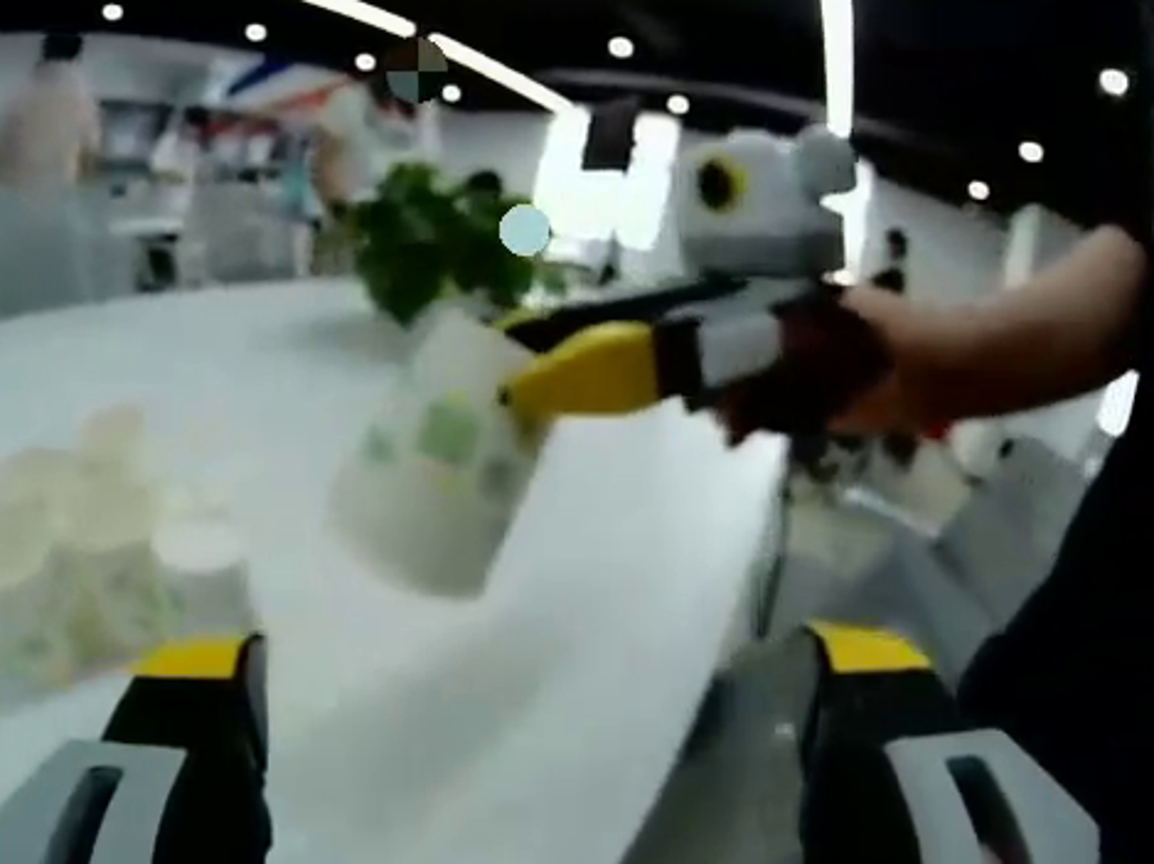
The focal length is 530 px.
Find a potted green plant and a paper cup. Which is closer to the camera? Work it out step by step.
Potted green plant: at (424, 237), depth ≈ 69.8 cm
Paper cup: at (429, 491), depth ≈ 15.9 cm
Compare the depths: 15.9 < 69.8
Closer: paper cup
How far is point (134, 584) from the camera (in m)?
0.204
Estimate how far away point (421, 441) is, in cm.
16.1
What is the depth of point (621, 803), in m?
0.211
